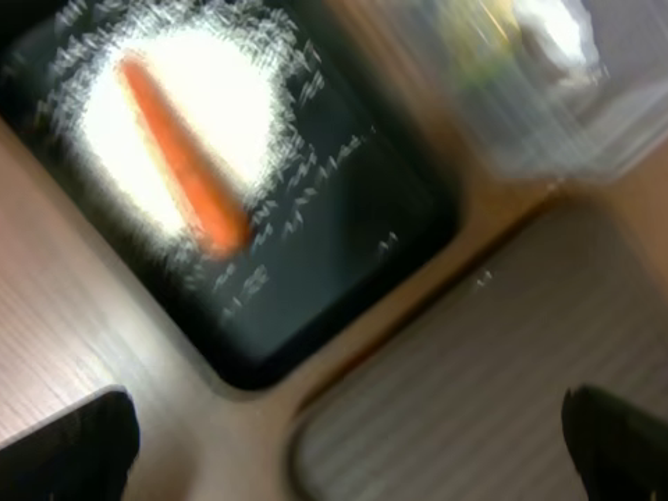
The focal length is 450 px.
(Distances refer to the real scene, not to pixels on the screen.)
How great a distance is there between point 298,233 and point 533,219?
0.172 metres

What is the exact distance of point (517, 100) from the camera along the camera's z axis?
0.309 m

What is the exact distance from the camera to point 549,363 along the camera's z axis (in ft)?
1.083

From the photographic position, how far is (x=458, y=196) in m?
0.319

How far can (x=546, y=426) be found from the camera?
330mm

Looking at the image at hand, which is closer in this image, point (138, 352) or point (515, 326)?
point (138, 352)

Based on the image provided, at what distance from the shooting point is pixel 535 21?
1.012ft

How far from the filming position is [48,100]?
28.3 centimetres

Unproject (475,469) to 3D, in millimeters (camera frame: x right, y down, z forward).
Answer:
(103, 160, 324)

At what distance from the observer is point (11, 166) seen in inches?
11.16

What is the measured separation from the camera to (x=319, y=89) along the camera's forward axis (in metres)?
0.303

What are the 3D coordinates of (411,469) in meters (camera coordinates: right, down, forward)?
(0.055, 0.156, 0.318)

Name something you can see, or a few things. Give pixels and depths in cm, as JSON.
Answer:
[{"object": "black tray", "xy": [358, 210], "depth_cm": 30.9}, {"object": "orange carrot", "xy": [178, 160], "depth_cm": 27.3}]

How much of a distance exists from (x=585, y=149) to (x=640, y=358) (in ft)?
0.647

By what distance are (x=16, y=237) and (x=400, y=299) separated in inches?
9.86

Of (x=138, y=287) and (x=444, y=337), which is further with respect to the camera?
(x=444, y=337)

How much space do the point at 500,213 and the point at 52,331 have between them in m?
0.311
